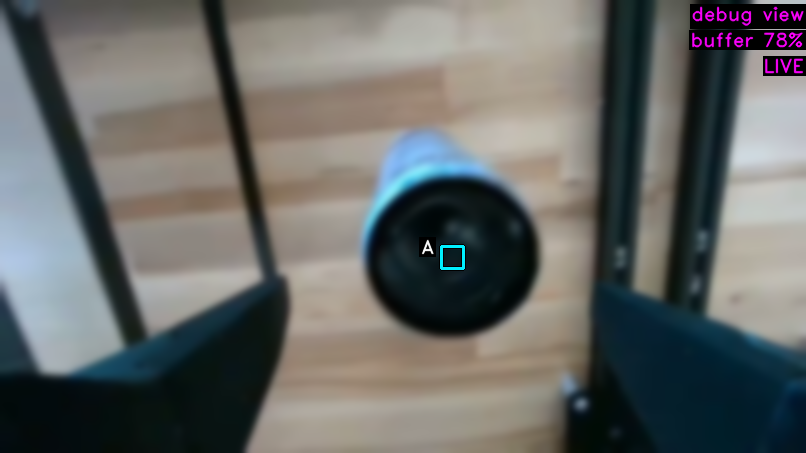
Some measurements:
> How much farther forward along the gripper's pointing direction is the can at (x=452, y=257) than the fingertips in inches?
0.8 inches along the approach axis.
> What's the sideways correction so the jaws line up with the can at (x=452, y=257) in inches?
Approximately 0.1 inches right.
